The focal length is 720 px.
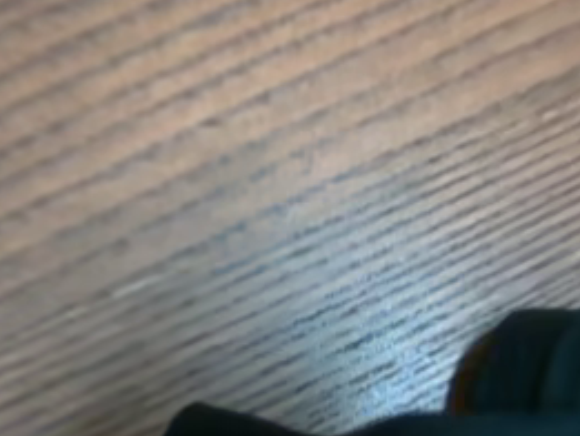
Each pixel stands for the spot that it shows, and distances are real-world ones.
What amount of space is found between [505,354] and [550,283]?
0.02 meters

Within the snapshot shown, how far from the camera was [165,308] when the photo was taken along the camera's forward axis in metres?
0.14

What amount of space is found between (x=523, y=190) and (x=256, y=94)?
2.33 inches

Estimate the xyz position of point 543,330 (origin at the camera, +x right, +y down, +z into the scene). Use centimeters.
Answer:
(4.8, 2.1, 13.1)

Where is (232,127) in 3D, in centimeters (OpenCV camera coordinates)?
(-1.1, -1.8, 15.2)

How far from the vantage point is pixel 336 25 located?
0.16 meters

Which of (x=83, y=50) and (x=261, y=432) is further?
(x=83, y=50)

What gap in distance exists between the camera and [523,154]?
0.15 metres

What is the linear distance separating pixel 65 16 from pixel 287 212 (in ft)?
0.21

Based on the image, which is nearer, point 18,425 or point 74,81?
point 18,425

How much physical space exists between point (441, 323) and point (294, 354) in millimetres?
29

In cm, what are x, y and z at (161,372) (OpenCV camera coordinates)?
(-2.3, 2.9, 13.5)

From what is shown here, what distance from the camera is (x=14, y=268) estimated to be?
0.14 m

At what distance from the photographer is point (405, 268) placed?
0.14 m

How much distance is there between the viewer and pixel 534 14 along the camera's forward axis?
6.33 inches

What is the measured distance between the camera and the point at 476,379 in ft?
0.44

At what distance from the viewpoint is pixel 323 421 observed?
132 mm

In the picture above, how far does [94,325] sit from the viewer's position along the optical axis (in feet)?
0.45

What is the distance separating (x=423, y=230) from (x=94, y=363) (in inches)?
2.67

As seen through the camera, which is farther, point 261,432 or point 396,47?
point 396,47

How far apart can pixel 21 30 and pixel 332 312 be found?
89 mm
